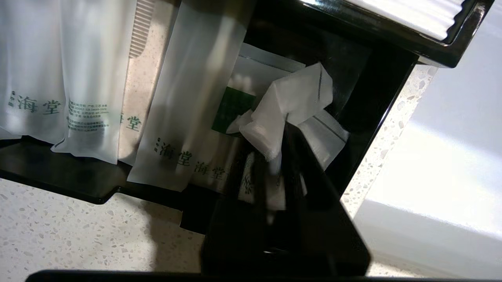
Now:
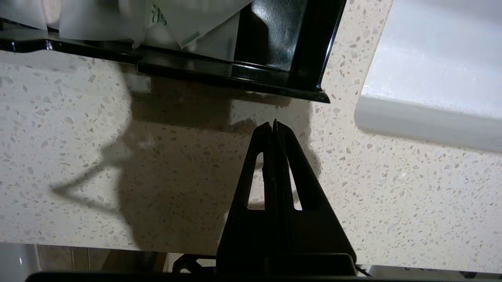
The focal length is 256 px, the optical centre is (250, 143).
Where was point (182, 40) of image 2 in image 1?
[213, 184]
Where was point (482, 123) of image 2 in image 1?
[463, 236]
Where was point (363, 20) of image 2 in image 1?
[357, 177]
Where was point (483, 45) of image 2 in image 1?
[470, 167]
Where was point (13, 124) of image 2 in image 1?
[67, 209]
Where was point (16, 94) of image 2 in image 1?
hidden
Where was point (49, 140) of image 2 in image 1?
[91, 224]
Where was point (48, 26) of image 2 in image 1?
[118, 160]
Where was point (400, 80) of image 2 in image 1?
[393, 186]
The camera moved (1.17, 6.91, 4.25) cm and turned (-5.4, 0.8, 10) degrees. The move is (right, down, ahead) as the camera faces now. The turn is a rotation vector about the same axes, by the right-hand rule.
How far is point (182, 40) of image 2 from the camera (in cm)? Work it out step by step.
Same point in image 1: (213, 184)
Lens distortion: small
With the camera's turn undone = (213, 184) rotated by (5.4, -0.8, -10) degrees = (215, 166)
Shift in y = 166 - 40 = 126 px
Pixels from centre = 166 - 143 = 23 px
Depth = (focal length * move down - pixels from centre * move ahead) / shift = (256 * 6.91 - 23 * 4.25) / 126 = (1768.96 - 97.75) / 126 = 1671.21 / 126 = 13.3 cm
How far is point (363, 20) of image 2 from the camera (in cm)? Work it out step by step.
Same point in image 1: (357, 177)
Lens distortion: small
With the camera's turn undone = (357, 177) rotated by (5.4, -0.8, -10) degrees = (354, 134)
Shift in y = 134 - 20 = 114 px
Pixels from centre = 134 - 143 = -9 px
Depth = (focal length * move down - pixels from centre * move ahead) / shift = (256 * 6.91 - (-9) * 4.25) / 114 = (1768.96 - (-38.25)) / 114 = 1807.21 / 114 = 15.9 cm
